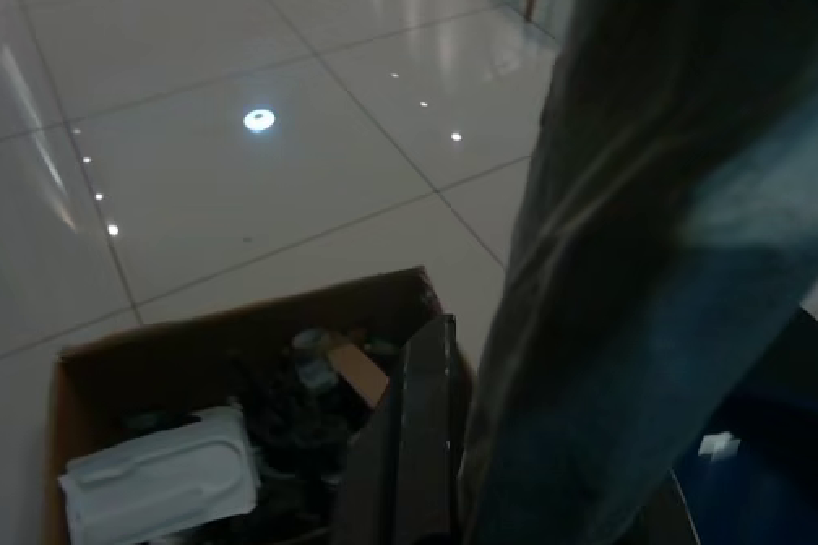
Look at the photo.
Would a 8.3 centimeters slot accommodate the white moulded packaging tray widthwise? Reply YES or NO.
NO
